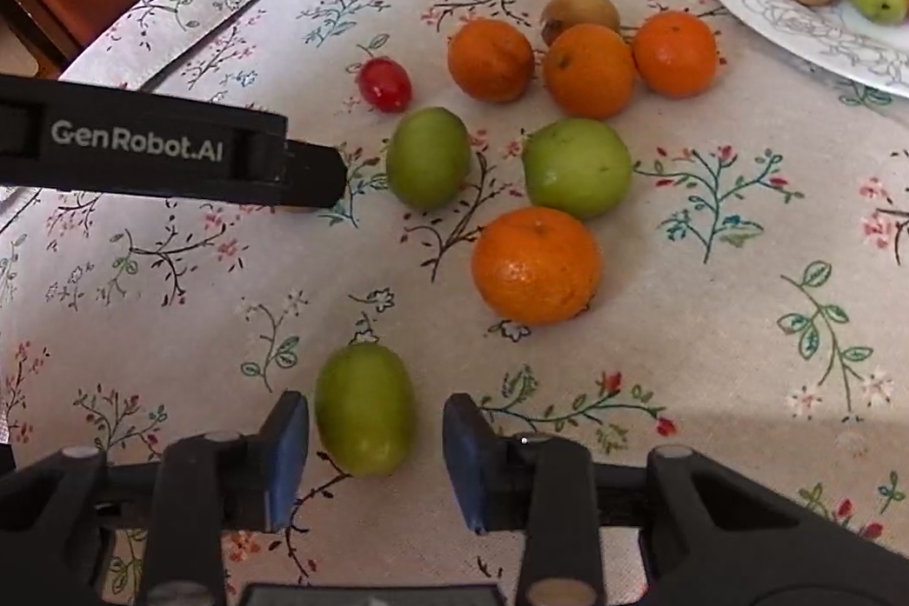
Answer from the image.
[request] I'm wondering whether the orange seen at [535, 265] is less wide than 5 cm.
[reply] Yes.
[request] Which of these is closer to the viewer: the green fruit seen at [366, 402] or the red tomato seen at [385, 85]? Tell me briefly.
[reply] I'd say the green fruit.
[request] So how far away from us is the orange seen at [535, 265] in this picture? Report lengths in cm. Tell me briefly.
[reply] Close to 16.4 cm.
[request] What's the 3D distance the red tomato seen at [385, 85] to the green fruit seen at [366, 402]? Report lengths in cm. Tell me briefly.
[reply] About 14.7 cm, straight-line.
